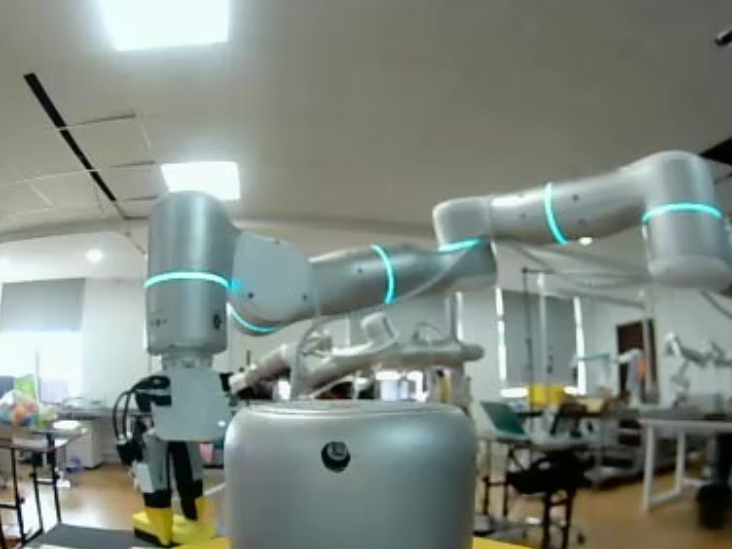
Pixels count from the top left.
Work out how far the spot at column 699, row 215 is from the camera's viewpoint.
Approx. 0.401 m.
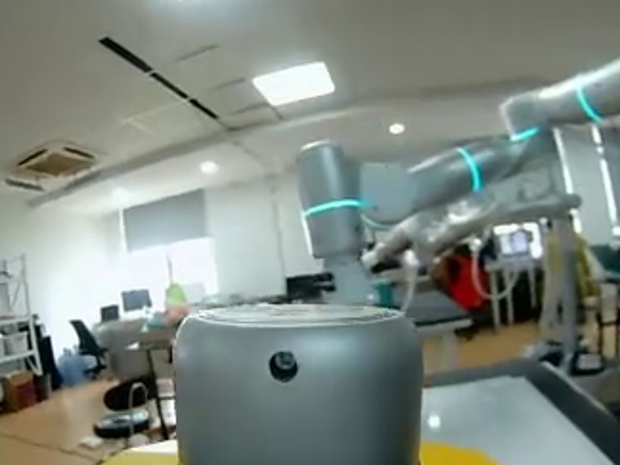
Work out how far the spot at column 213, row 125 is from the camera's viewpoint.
Approx. 4.034 m.
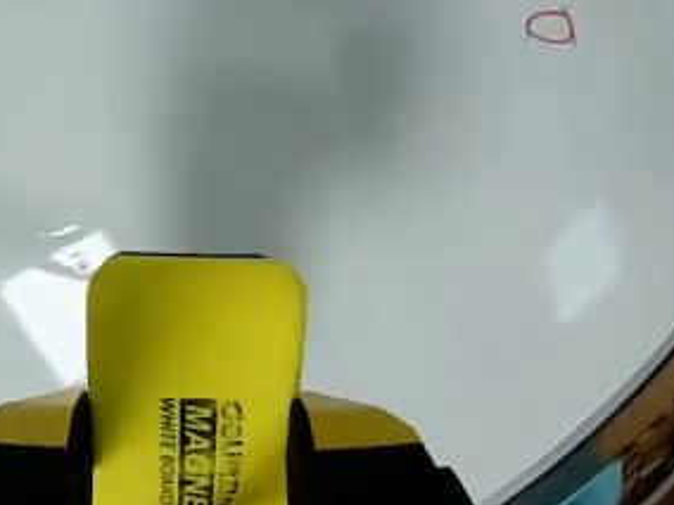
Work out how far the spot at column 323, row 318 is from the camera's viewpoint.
Approx. 0.226 m.
